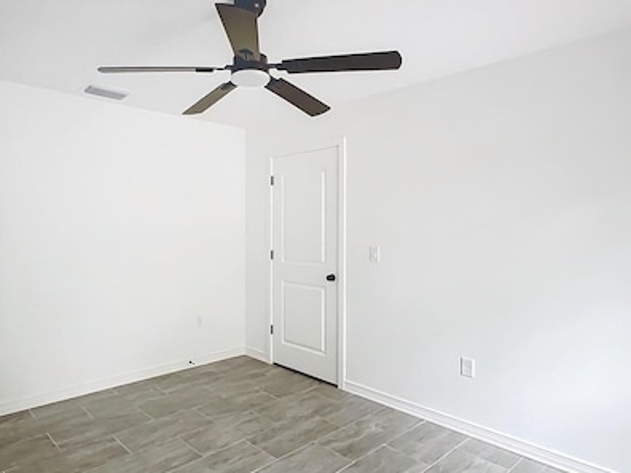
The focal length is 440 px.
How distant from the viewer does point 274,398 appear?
11.7ft

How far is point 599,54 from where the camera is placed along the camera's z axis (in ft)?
8.63

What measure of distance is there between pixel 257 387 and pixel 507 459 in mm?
1882

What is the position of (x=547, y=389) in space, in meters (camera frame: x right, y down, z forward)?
(1.35, 0.91, 2.87)

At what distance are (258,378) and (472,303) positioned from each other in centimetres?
198

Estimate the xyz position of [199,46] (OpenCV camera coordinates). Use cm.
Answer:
(-69, -111, 247)

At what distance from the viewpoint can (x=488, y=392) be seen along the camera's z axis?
3090 millimetres

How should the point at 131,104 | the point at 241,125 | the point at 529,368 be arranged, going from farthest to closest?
the point at 241,125 → the point at 131,104 → the point at 529,368

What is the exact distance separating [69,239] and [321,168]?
2.22 meters

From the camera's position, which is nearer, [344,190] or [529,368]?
[529,368]

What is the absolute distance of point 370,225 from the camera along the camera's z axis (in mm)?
3648

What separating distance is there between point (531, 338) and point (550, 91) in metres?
1.49

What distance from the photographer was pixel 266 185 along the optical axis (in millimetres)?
4427

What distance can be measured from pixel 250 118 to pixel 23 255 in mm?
2317

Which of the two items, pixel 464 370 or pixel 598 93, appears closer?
pixel 598 93

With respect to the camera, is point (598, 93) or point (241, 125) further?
point (241, 125)

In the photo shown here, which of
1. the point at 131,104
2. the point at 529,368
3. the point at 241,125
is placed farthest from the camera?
the point at 241,125

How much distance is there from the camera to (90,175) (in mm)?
3408

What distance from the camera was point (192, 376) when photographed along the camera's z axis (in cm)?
395

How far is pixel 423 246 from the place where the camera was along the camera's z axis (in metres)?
3.37

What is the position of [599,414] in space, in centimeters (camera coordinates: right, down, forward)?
(153, 98, 269)

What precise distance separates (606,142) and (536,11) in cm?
83

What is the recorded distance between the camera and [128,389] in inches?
141
